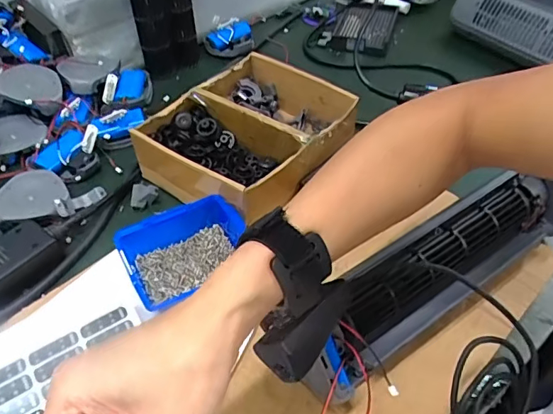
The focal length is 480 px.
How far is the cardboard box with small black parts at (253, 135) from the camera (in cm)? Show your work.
Endpoints: (173, 197), (336, 85)
Physical span ≈ 23.1 cm
Span in the image = √((336 − 173)² + (197 − 85)²) = 198 px
Depth = focal length × physical span / span in the image = 480 × 23.1 / 198 = 56.0 cm
